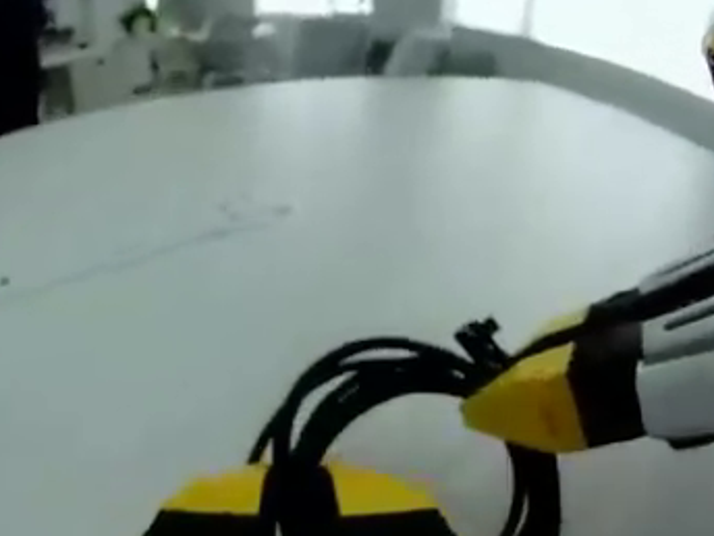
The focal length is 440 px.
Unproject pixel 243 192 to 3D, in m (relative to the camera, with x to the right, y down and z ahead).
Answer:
(-0.106, -0.073, 0.404)

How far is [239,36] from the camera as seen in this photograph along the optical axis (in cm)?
242.2

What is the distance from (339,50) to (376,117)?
180.2cm

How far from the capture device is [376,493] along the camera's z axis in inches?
3.56

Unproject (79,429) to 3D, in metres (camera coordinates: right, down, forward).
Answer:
(-0.129, 0.077, 0.168)

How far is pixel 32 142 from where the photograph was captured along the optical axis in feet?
1.81

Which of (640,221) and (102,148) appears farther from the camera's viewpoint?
(102,148)

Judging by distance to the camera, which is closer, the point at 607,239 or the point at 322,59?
the point at 607,239

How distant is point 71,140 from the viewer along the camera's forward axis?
1.811 ft

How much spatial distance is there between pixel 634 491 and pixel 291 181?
0.39 meters

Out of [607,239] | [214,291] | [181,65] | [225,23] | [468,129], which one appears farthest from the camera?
[181,65]

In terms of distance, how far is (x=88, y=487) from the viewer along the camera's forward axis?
0.14 m

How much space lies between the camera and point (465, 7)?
7.562ft

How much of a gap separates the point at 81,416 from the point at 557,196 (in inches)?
19.75

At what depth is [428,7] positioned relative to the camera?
245.0cm

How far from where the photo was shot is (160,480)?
0.512ft

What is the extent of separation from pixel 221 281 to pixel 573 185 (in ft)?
1.51

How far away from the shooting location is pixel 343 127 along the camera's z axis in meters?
0.63

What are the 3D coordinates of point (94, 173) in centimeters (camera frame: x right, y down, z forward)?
(-29.6, -11.2, 43.2)

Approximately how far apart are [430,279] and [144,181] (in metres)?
0.31

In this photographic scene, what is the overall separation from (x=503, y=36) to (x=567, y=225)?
2.25 m

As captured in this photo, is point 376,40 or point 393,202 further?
point 376,40

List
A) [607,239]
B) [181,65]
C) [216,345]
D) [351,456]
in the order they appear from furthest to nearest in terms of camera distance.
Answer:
1. [181,65]
2. [607,239]
3. [216,345]
4. [351,456]
